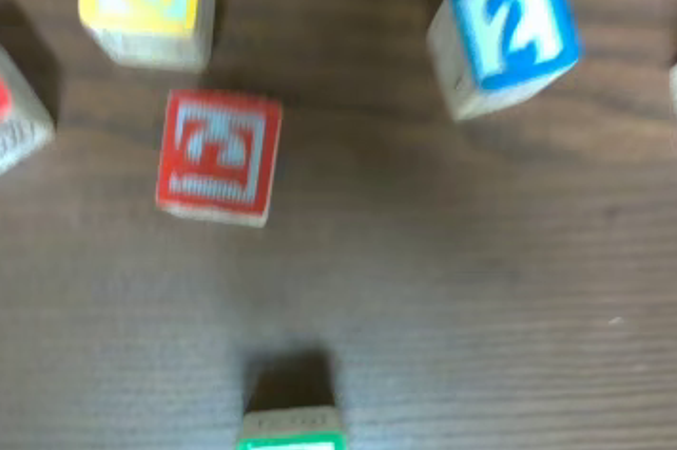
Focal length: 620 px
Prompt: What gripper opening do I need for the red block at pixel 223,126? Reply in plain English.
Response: Somewhere near 2.9cm.

